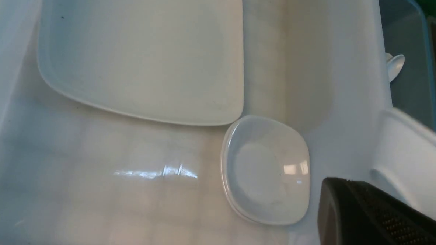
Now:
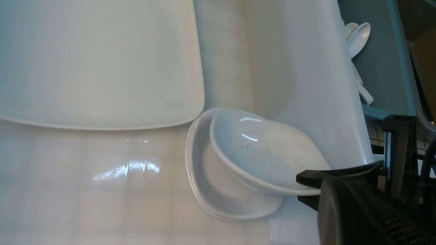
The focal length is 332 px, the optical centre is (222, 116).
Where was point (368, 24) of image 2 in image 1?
[402, 56]
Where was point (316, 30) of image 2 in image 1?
[360, 54]
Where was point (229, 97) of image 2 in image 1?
[263, 107]
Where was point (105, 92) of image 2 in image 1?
[154, 85]
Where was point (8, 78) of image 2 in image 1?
[71, 60]
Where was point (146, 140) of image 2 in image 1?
[184, 136]
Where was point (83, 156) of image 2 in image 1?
[128, 142]
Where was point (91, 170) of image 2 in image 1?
[133, 156]
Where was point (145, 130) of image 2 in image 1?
[185, 127]
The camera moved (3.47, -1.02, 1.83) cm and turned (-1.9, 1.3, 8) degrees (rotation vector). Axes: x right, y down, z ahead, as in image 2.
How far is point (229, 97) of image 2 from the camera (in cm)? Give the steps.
In image 1: (263, 107)
Lens distortion: small
Without the rotation = (263, 107) rotated by (1.9, -1.3, -8) degrees = (253, 91)
Parallax in x = 253 - 229 = 24 px
Pixels from centre = 253 - 222 = 31 px
Depth = (focal length × move right - pixels from centre × move ahead) / parallax = (332 × 3.47 - 31 × 1.83) / 24 = (1152.04 - 56.73) / 24 = 1095.31 / 24 = 45.6 cm
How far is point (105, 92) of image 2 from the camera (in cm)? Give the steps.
In image 1: (154, 85)
Lens distortion: small
Without the rotation = (154, 85) rotated by (1.9, -1.3, -8) degrees = (141, 84)
Parallax in x = 141 - 105 = 36 px
Pixels from centre = 141 - 222 = -81 px
Depth = (focal length × move right - pixels from centre × move ahead) / parallax = (332 × 3.47 - (-81) × 1.83) / 36 = (1152.04 - (-148.23)) / 36 = 1300.27 / 36 = 36.1 cm
